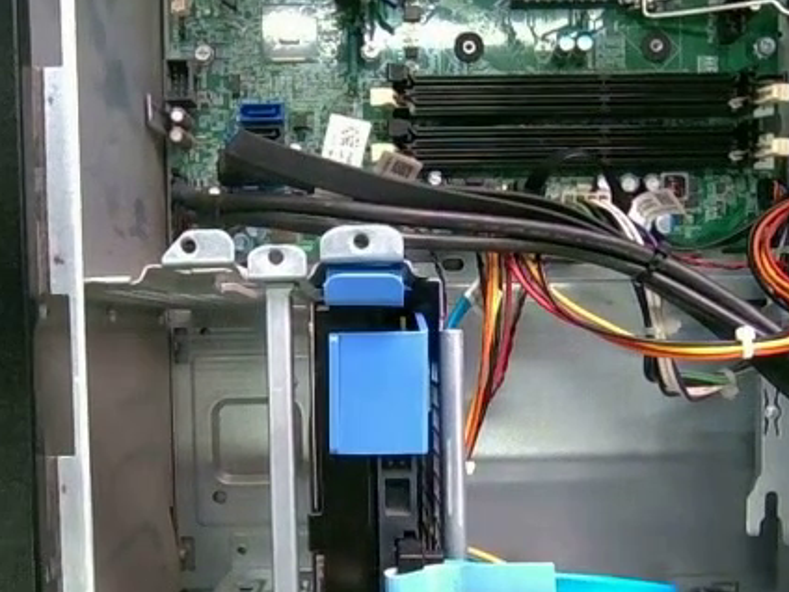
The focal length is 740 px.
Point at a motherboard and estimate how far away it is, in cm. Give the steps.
Location: (468, 41)
Edges: (166, 20), (748, 88)
Span in the image = √((748 - 166)² + (88 - 20)²) = 586 px
Real span ≈ 22.9 cm
Distance = focal length × real span / span in the image = 740 × 22.9 / 586 = 28.9 cm
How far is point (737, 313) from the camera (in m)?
0.222
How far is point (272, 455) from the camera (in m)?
0.158
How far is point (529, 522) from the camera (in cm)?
31.5
